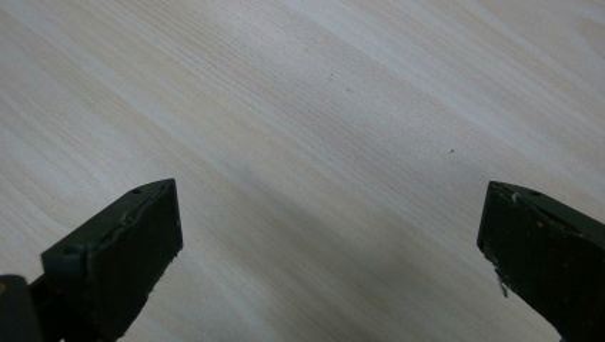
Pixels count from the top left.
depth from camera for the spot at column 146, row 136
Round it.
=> 14 centimetres
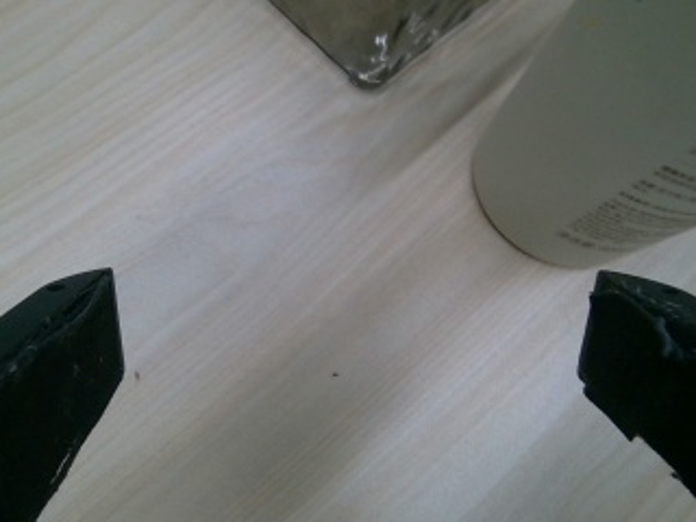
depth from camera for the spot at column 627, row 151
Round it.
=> 13 centimetres
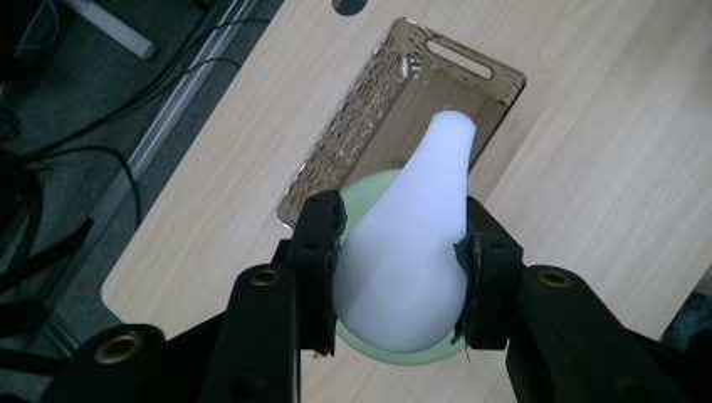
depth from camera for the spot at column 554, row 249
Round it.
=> 41 centimetres
